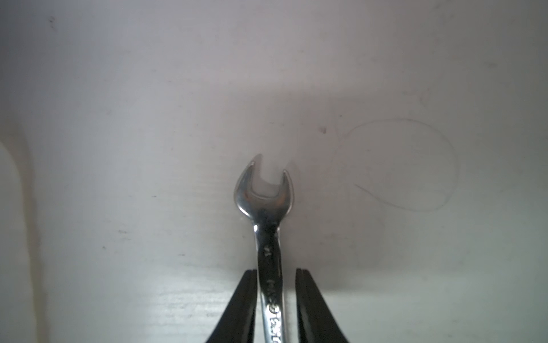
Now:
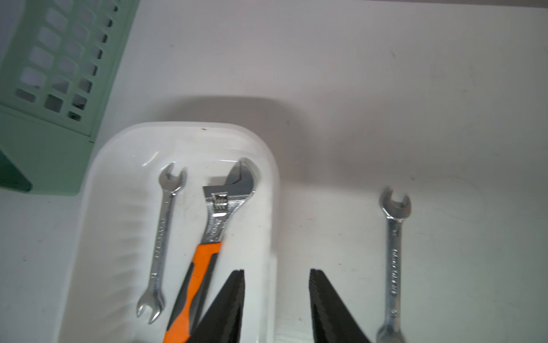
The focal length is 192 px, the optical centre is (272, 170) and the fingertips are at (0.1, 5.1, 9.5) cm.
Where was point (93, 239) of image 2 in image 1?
out of view
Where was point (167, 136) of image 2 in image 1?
out of view
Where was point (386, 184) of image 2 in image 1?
[257, 151]
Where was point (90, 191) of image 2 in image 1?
out of view
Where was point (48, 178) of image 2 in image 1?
out of view
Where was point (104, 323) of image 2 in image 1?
out of view
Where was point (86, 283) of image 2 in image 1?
out of view
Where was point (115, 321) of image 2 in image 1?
out of view
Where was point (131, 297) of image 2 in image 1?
out of view
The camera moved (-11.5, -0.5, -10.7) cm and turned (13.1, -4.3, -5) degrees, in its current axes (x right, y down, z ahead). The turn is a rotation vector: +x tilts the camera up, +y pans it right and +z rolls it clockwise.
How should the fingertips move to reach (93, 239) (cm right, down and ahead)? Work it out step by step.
Match in image 1: out of view, so can't triangulate
Estimated depth ≈ 17.1 cm
Right of the camera ≈ -16.0 cm
Down from the camera ≈ 5.7 cm
From the fingertips = (right, down, depth) − fingertips = (-16.0, 5.7, 17.1) − (0.1, 5.1, 9.5) = (-16.1, 0.6, 7.6) cm
Between the fingers? no
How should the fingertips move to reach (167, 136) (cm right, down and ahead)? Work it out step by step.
Match in image 1: out of view, so can't triangulate
Estimated depth ≈ 19.2 cm
Right of the camera ≈ -10.5 cm
Down from the camera ≈ -3.2 cm
From the fingertips = (right, down, depth) − fingertips = (-10.5, -3.2, 19.2) − (0.1, 5.1, 9.5) = (-10.6, -8.3, 9.7) cm
Between the fingers? no
